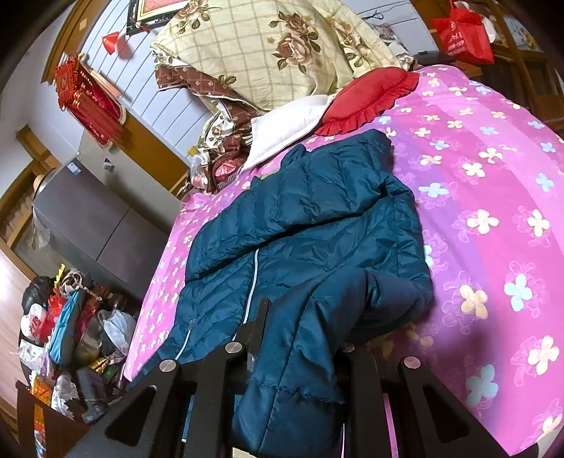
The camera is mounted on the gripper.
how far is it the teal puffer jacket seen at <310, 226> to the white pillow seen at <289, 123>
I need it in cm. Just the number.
56.1

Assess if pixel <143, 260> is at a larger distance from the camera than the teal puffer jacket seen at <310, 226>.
Yep.

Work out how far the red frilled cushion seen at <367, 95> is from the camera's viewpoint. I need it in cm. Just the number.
49.3

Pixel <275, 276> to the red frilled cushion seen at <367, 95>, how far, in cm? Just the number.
58.8

